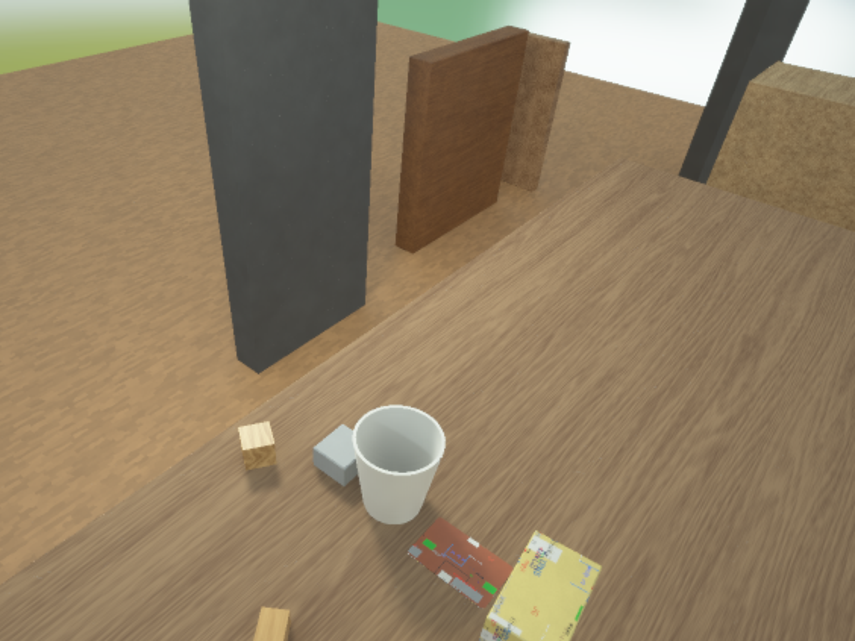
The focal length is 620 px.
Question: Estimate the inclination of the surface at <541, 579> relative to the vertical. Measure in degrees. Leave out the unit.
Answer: 90

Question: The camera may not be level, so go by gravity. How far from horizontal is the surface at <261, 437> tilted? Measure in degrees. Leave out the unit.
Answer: 1

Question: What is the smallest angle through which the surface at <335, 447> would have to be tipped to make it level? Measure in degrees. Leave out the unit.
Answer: 0

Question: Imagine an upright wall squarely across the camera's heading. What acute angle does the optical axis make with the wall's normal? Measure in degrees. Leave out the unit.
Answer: 37

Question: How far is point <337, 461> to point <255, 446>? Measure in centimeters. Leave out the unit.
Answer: 8.6

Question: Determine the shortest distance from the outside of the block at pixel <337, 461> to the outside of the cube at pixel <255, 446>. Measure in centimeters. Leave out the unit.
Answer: 3.9

